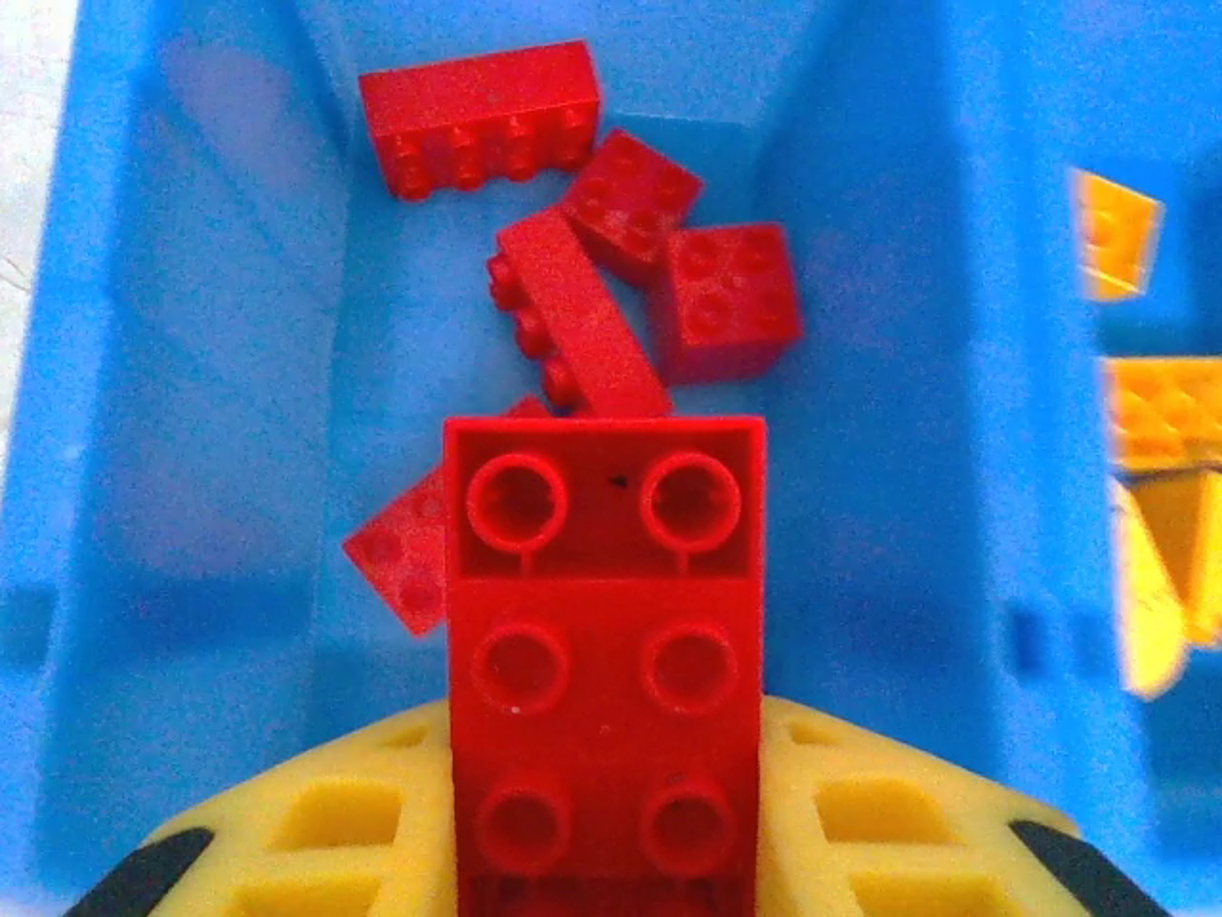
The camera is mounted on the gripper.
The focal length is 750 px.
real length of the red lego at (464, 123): 6 cm
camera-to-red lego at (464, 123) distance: 20 cm
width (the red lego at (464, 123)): 3 cm
